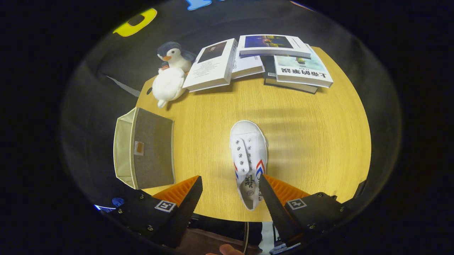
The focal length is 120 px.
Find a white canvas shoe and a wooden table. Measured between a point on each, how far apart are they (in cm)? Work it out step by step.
White canvas shoe: pixel (248, 159), depth: about 24.7 cm
Wooden table: pixel (312, 141), depth: about 25.3 cm
Offset across the image: about 18.2 cm
Depth offset = 25.3 - 24.7 = 0.6 cm
Total distance = sqrt(offset across the image^2 + depth offset^2) = sqrt(18.2^2 + 0.6^2) = 18.2 cm
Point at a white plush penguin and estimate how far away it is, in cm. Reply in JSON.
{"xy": [170, 74], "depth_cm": 34.4}
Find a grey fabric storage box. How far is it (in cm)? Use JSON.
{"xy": [145, 152], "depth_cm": 27.9}
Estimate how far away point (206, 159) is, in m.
0.341
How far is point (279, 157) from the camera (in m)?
0.276
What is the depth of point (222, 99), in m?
0.367
